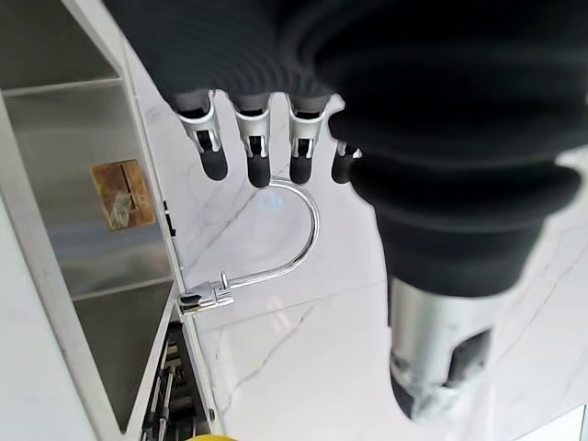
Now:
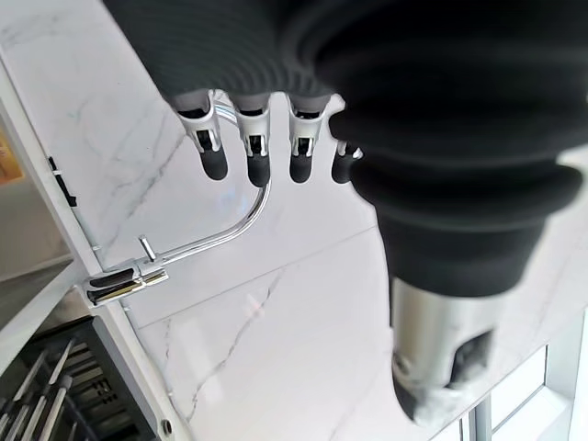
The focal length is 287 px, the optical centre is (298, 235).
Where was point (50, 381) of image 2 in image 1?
[161, 367]
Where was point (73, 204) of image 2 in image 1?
[173, 234]
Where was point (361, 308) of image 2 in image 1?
[380, 345]
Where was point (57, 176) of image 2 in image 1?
[167, 215]
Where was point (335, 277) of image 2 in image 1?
[360, 315]
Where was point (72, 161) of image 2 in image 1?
[178, 204]
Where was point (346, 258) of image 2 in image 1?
[372, 300]
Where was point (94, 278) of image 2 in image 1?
[185, 295]
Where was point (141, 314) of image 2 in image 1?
[203, 321]
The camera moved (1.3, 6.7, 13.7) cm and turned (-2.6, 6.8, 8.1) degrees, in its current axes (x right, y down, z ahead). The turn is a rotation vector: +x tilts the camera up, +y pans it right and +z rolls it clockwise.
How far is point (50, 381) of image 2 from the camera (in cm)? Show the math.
In image 1: (161, 367)
Lens distortion: small
Corrected for the turn = (161, 367) rotated by (2.6, -6.8, -8.1) degrees = (141, 380)
Shift in x = 141 − 50 = 91 px
Pixels from centre = 141 − 298 = -157 px
Depth = (focal length × move right − pixels from centre × move ahead) ÷ shift = (287 × 1.3 − (-157) × 13.7) ÷ 91 = (373.1 − (-2150.9)) ÷ 91 = 2524 ÷ 91 = 27.7 cm
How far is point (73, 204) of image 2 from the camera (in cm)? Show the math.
In image 1: (173, 234)
Lens distortion: small
Corrected for the turn = (173, 234) rotated by (2.6, -6.8, -8.1) degrees = (130, 242)
Shift in x = 130 − 73 = 57 px
Pixels from centre = 130 − 298 = -168 px
Depth = (focal length × move right − pixels from centre × move ahead) ÷ shift = (287 × 1.3 − (-168) × 13.7) ÷ 57 = (373.1 − (-2301.6)) ÷ 57 = 2674.7 ÷ 57 = 46.9 cm
